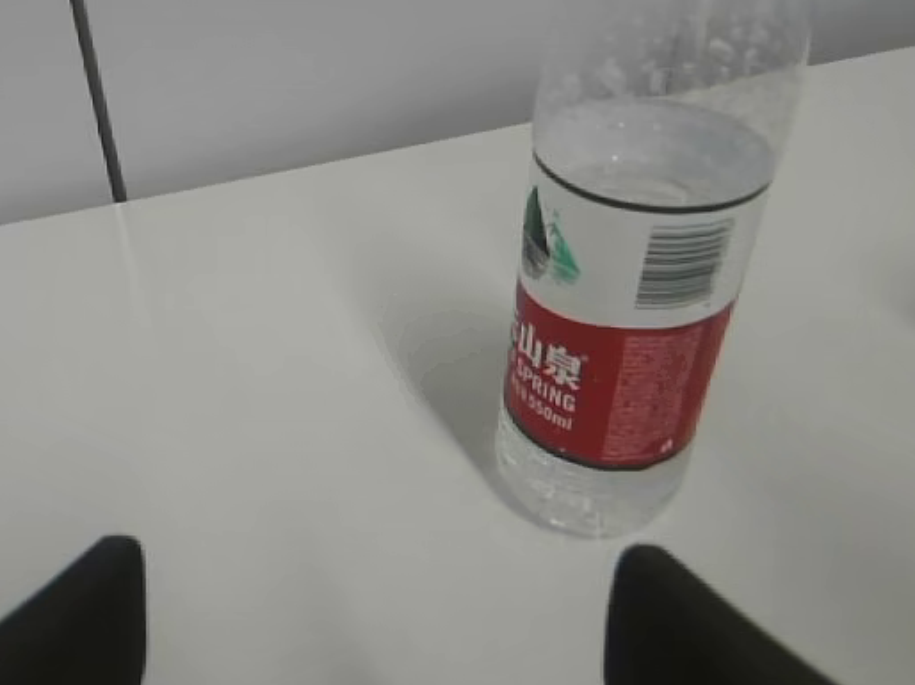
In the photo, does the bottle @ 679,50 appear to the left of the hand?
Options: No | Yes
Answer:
No
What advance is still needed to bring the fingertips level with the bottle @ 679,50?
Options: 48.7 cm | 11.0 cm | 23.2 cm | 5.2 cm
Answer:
11.0 cm
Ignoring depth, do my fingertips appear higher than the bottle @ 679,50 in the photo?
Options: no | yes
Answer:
no
